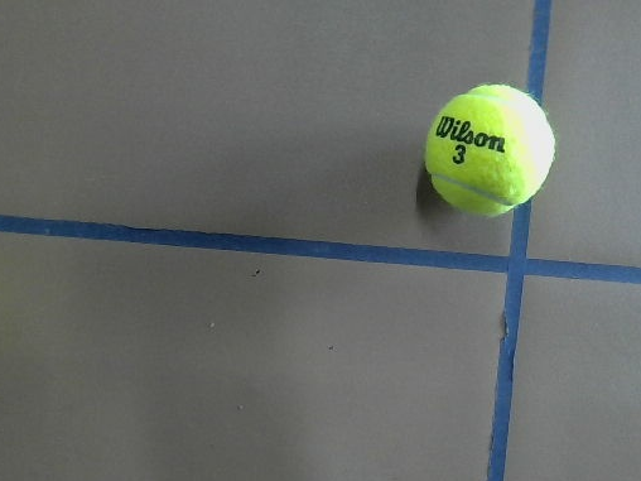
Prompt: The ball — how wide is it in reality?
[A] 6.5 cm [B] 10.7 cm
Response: A

